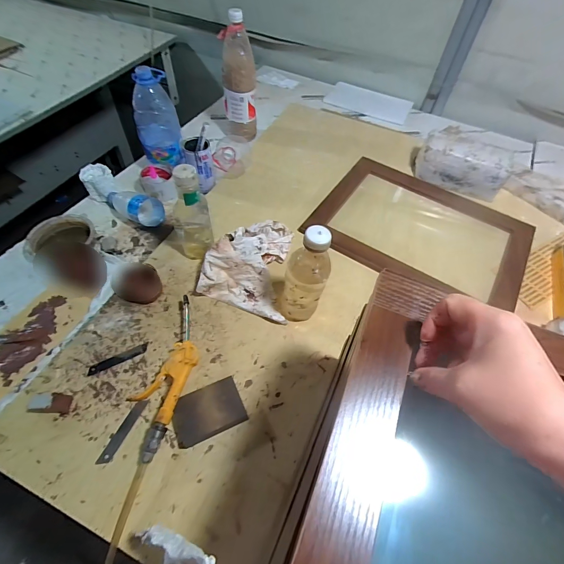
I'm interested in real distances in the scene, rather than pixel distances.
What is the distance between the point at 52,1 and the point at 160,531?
2.085m

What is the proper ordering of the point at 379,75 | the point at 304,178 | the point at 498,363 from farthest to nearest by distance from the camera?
1. the point at 379,75
2. the point at 304,178
3. the point at 498,363

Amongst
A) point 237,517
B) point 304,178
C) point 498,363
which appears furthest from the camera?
point 304,178

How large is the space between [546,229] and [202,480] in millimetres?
996

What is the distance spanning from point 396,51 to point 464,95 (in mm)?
267

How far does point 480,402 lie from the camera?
0.204 meters

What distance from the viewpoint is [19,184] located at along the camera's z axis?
1.368m

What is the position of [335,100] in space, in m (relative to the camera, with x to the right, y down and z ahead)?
(0.188, -0.639, 1.140)

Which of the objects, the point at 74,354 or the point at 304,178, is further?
the point at 304,178

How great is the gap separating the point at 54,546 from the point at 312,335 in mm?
1308

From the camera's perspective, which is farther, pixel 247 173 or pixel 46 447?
pixel 247 173

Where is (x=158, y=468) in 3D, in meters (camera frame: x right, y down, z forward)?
(-0.176, 0.265, 0.461)

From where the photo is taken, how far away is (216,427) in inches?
18.70

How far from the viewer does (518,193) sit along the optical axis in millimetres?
866

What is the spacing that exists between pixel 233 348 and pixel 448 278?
48.3cm

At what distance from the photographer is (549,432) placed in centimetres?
18.1

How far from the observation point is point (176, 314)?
614 millimetres

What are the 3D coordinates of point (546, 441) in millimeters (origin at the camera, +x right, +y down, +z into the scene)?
(148, 89, 181)

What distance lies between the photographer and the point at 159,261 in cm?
67.6

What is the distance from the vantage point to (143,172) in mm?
797

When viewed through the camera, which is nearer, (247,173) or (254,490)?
(254,490)

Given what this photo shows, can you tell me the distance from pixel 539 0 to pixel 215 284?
112.0 cm

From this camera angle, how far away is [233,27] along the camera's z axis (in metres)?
0.758
